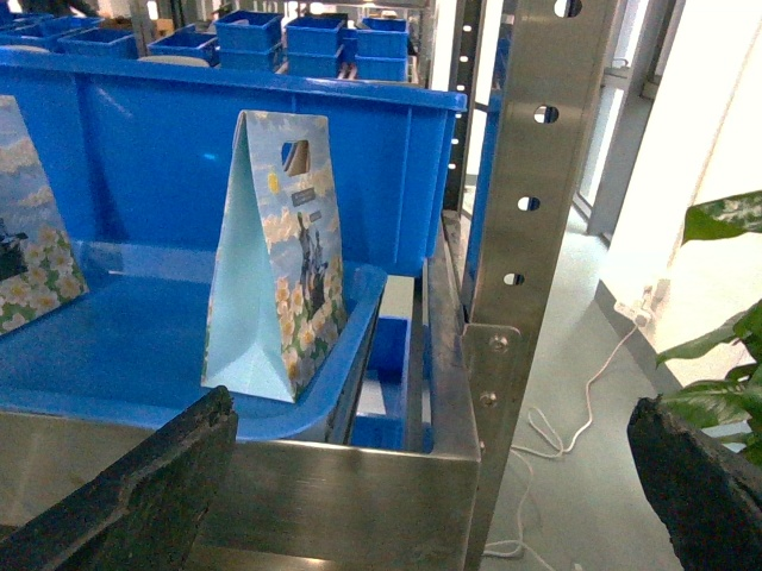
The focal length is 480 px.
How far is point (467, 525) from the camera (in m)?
0.224
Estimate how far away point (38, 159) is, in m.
0.358
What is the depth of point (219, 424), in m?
0.093
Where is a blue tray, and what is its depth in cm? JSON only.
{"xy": [104, 118], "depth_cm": 41.9}
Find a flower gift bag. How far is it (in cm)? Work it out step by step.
Position in the image: (276, 321)
Edges: (269, 398), (297, 115)
Size in the image = sqrt((297 - 269)^2 + (398 - 115)^2) = 284 px
Actual size ≈ 16.2 cm
Distance from the camera = focal length * actual size / size in the image = 480 * 16.2 / 284 = 27.4 cm
